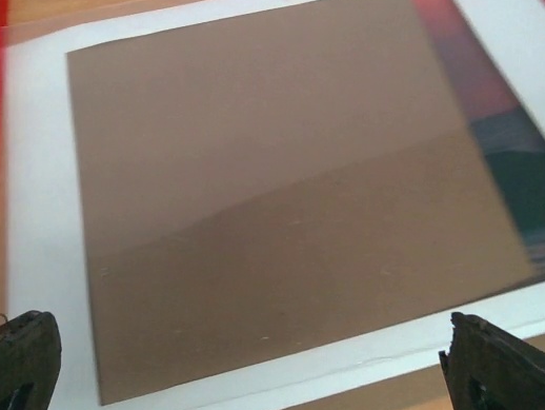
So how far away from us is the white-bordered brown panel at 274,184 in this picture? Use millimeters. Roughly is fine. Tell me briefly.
272 millimeters from the camera.

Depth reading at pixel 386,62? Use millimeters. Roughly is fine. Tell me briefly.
313 millimeters, roughly.

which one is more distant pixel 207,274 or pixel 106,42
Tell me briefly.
Farther: pixel 106,42

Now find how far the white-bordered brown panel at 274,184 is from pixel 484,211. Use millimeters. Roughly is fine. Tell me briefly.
Close to 135 millimeters.

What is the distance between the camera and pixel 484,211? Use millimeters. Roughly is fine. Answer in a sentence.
The camera is 269 millimeters from pixel 484,211.

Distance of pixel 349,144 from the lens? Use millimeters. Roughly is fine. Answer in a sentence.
Its depth is about 285 millimeters.

